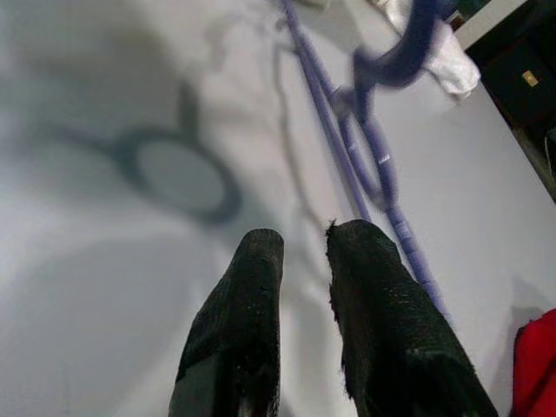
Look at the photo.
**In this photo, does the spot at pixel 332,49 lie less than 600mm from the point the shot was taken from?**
Yes.

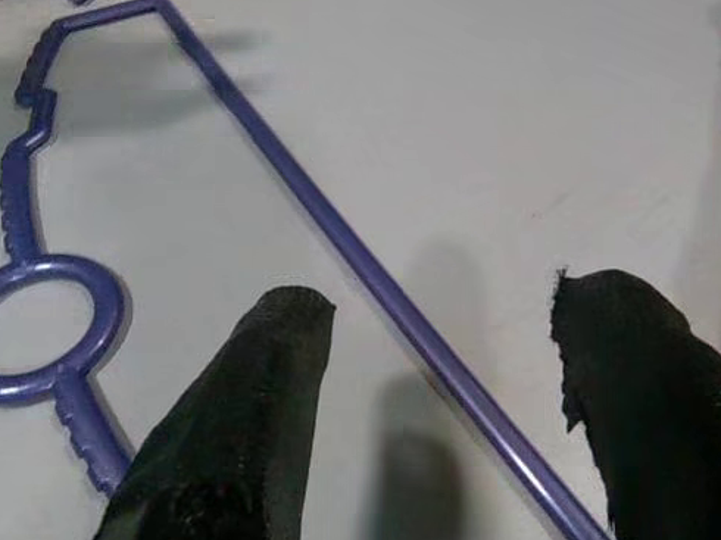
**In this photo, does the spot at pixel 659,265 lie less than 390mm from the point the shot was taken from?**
Yes.

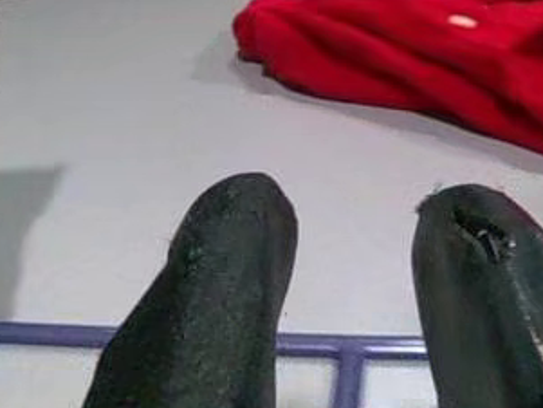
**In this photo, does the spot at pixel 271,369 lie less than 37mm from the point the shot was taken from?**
No.

